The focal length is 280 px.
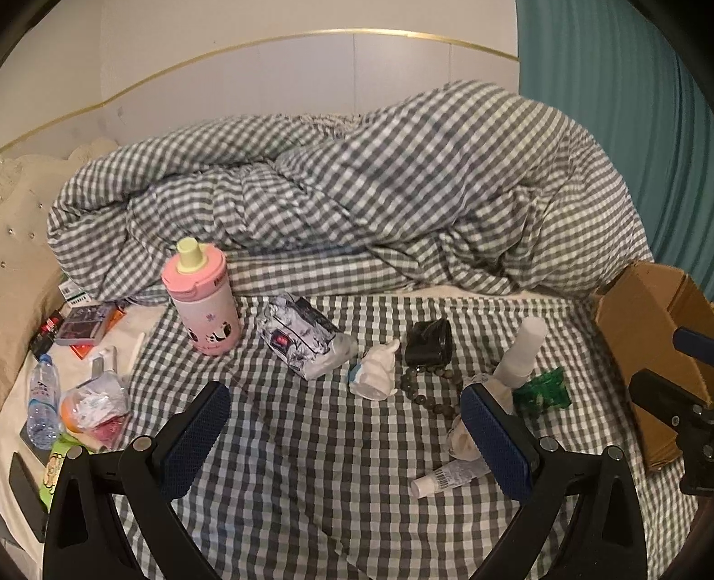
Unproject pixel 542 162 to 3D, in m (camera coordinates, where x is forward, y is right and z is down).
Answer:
(0.333, 0.289, -0.201)

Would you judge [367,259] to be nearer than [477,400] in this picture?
No

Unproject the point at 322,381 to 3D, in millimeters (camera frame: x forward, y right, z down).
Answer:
(316, -41, 108)

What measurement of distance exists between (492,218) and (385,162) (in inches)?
7.01

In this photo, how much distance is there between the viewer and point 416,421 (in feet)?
0.901

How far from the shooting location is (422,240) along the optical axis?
422 mm

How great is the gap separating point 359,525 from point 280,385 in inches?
7.22

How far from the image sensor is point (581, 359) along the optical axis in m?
0.317

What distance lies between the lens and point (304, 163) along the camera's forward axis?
35.5 centimetres

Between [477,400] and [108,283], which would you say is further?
[108,283]

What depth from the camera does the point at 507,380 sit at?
11.44 inches

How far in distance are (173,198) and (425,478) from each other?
49.5 centimetres

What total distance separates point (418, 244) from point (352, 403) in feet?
0.828

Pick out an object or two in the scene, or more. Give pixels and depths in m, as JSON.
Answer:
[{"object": "pink bottle", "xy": [205, 303], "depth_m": 0.294}]

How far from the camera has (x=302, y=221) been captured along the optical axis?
35.6cm

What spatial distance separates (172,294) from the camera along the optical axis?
271mm

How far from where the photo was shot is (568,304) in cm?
39.1

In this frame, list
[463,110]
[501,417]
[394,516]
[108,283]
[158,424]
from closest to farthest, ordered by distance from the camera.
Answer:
1. [501,417]
2. [394,516]
3. [158,424]
4. [463,110]
5. [108,283]
